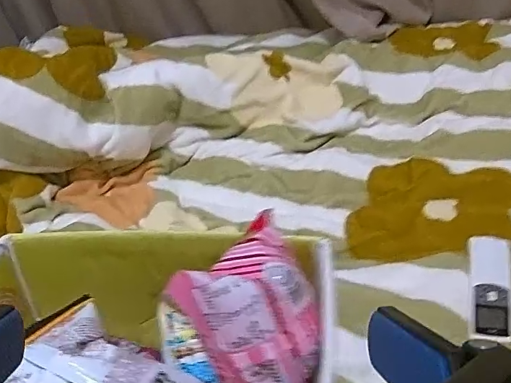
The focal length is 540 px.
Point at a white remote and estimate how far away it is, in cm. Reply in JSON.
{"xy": [492, 285], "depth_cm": 57.2}
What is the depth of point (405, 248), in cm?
66.9
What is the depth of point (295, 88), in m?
0.952
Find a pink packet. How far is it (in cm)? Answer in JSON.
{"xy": [251, 308], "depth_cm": 26.3}
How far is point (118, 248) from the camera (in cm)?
38.4
